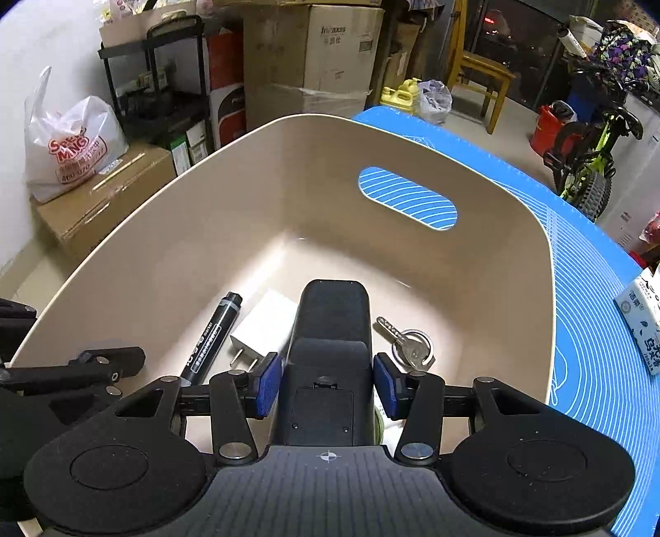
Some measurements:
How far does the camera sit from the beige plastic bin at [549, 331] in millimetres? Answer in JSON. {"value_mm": 119}
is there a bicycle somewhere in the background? Yes, there's a bike with some yellow-green parts at the upper right.
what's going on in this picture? A gripper has its blue-tipped fingers around a long black device in a beige bin on a blue patterned surface, with boxes and household clutter behind.
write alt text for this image A black two-fingered gripper holds a dark handheld object over a beige bin containing a marker, a white plug and keys, in a cluttered room.
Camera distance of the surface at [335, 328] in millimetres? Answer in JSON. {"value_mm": 155}
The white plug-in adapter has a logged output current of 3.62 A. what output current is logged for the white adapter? 3.62 A
